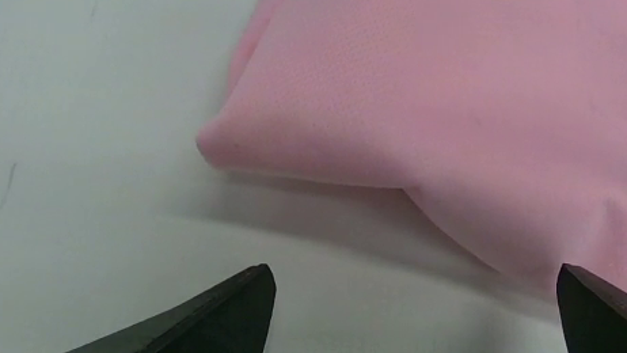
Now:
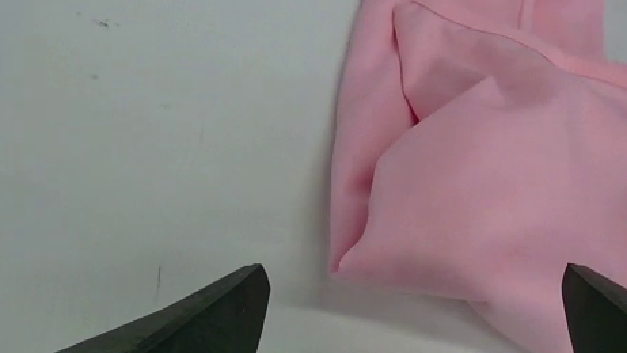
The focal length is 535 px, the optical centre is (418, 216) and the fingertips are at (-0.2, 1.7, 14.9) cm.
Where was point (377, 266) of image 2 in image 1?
[248, 139]
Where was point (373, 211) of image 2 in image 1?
[251, 63]
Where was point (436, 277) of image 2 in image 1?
[335, 154]
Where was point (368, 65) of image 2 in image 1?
out of view
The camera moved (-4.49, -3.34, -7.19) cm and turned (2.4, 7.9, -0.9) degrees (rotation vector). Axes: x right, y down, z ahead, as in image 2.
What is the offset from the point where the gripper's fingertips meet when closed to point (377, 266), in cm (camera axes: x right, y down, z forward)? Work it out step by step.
Same point in image 1: (248, 139)
Lens distortion: small
Corrected for the turn = (248, 139) rotated by (-2.4, -7.9, 0.9) degrees = (165, 155)
Shift in x = 165 - 377 = -212 px
Pixels from centre = 165 - 418 = -253 px
Depth = (focal length · move right - pixels from centre · move ahead) / shift = (535 · (-4.49) - (-253) · (-7.19)) / (-212) = (-2402.15 - 1819.07) / (-212) = -4221.22 / (-212) = 19.9 cm
Right of the camera = (x - centre x) · depth / focal length = (377 - 418) · 19.9 / 535 = -1.5 cm
Down from the camera = (y - centre y) · depth / focal length = (266 - 216) · 19.9 / 535 = 1.9 cm
Offset = (right, down, depth) - fingertips = (-1.5, 1.9, 19.9) - (-0.2, 1.7, 14.9) = (-1.3, 0.2, 5.0) cm
Would closing now pinch that exact spot? no
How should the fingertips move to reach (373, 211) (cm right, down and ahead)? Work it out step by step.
Same point in image 1: (251, 63)
Lens distortion: small
Corrected for the turn = (251, 63) rotated by (-2.4, -7.9, 0.9) degrees = (171, 76)
Shift in x = 171 - 373 = -202 px
Pixels from centre = 171 - 418 = -247 px
Depth = (focal length · move right - pixels from centre · move ahead) / shift = (535 · (-4.49) - (-247) · (-7.19)) / (-202) = (-2402.15 - 1775.93) / (-202) = -4178.08 / (-202) = 20.7 cm
Right of the camera = (x - centre x) · depth / focal length = (373 - 418) · 20.7 / 535 = -1.7 cm
Down from the camera = (y - centre y) · depth / focal length = (211 - 216) · 20.7 / 535 = -0.2 cm
Offset = (right, down, depth) - fingertips = (-1.7, -0.2, 20.7) - (-0.2, 1.7, 14.9) = (-1.5, -1.9, 5.8) cm
Would closing now pinch that exact spot? no
